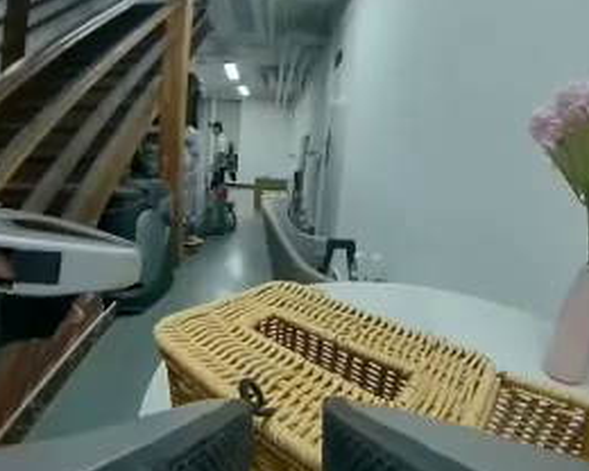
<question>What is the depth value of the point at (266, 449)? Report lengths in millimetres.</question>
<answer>142</answer>
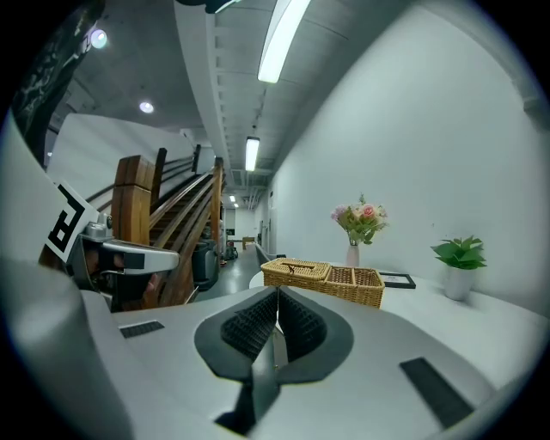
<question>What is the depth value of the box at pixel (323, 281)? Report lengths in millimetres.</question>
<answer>281</answer>
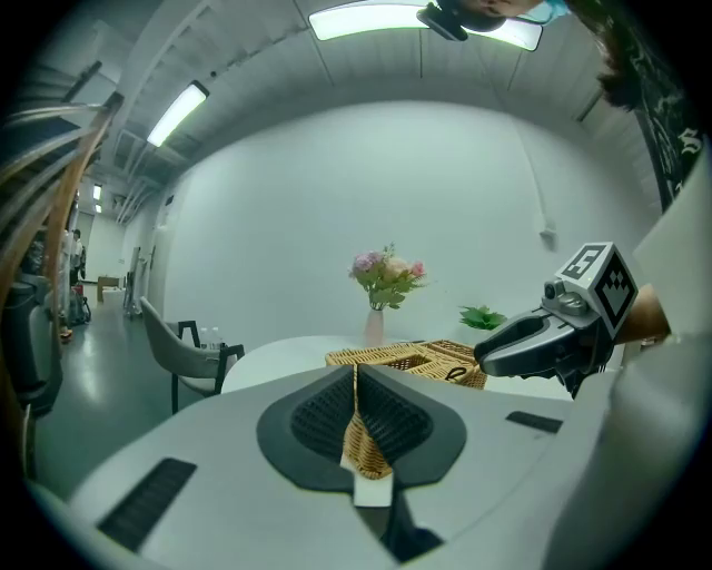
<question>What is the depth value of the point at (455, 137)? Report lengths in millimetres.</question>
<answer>707</answer>
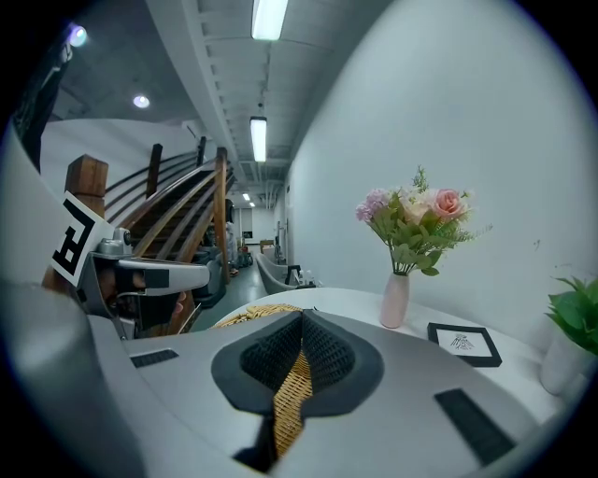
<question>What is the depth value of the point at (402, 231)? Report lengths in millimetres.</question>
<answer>234</answer>
